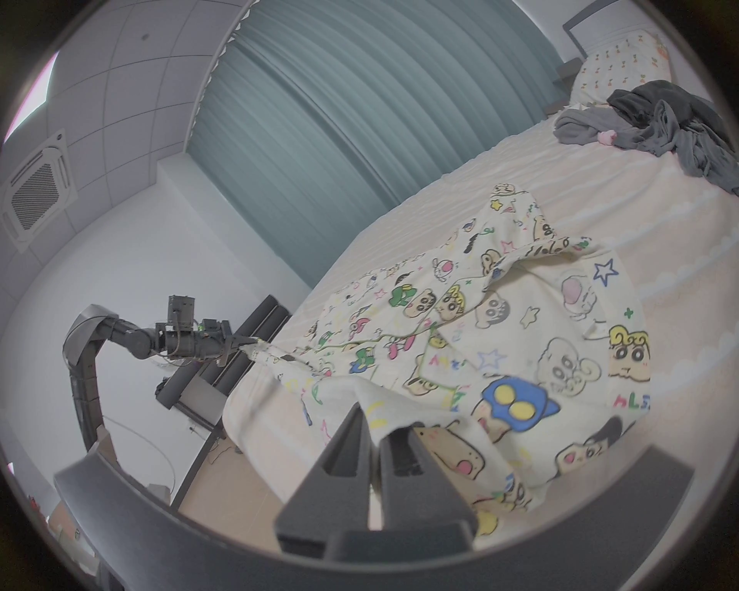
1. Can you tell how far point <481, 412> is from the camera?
0.3 ft
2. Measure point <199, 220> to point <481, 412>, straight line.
9.4 ft
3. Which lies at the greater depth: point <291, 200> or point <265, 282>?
Point <265, 282>
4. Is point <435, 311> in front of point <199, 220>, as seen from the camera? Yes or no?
Yes
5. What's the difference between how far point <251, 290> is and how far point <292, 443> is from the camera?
6.3 ft
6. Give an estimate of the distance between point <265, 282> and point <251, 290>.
0.6 ft
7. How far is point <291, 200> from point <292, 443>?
6.8 ft
